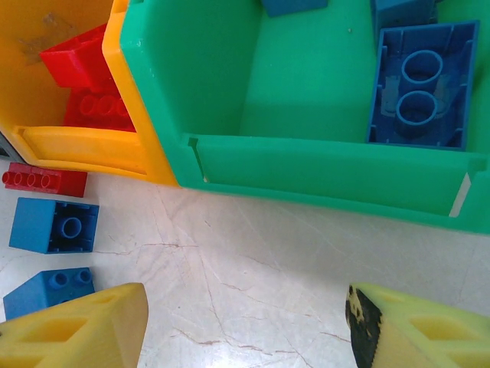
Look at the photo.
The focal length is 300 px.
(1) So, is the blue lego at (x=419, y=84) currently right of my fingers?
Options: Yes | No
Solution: Yes
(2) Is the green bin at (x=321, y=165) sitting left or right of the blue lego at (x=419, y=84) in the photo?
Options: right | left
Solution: left
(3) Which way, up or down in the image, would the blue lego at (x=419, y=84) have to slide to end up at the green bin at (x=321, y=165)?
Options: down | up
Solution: down
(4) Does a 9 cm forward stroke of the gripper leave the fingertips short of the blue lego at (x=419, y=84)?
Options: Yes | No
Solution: No
